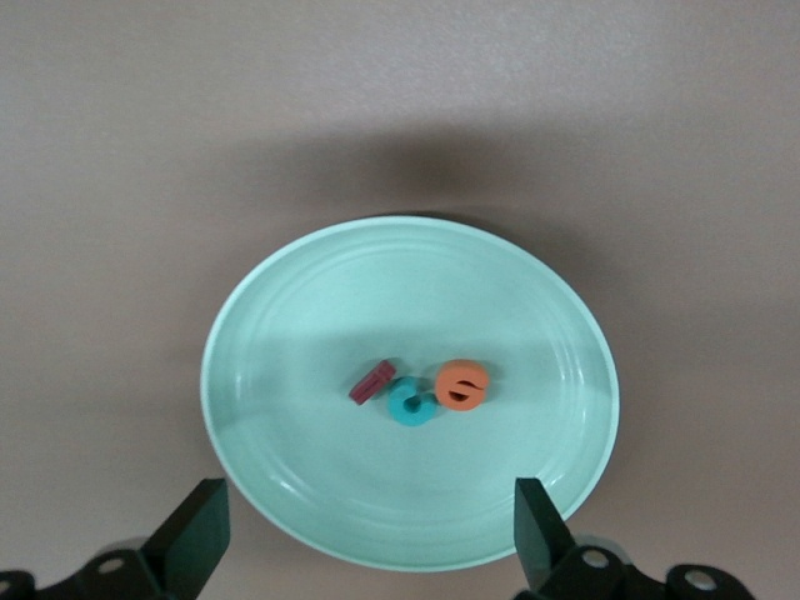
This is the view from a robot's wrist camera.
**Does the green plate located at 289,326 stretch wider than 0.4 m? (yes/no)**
no

